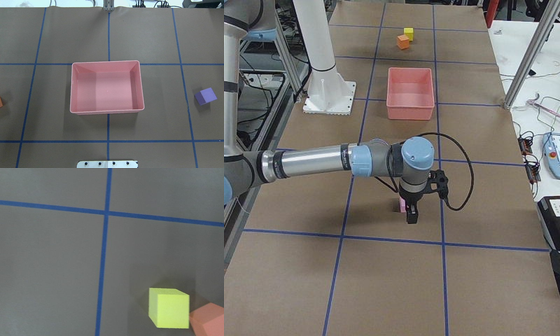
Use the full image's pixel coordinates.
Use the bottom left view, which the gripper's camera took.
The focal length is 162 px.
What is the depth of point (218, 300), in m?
0.359
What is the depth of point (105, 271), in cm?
36.1
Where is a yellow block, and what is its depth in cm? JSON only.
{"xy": [168, 308], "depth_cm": 29.5}
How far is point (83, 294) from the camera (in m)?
0.360
